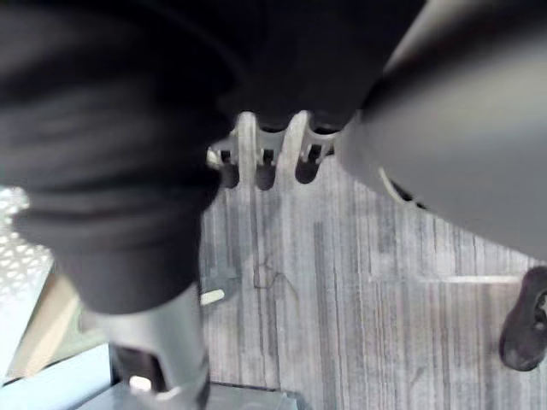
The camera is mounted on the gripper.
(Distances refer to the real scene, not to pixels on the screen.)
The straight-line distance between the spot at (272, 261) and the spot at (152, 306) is 0.564 metres.
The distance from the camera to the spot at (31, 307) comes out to 0.242 metres.
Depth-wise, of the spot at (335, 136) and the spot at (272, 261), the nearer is the spot at (335, 136).
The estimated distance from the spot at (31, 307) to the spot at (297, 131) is 0.527 metres.
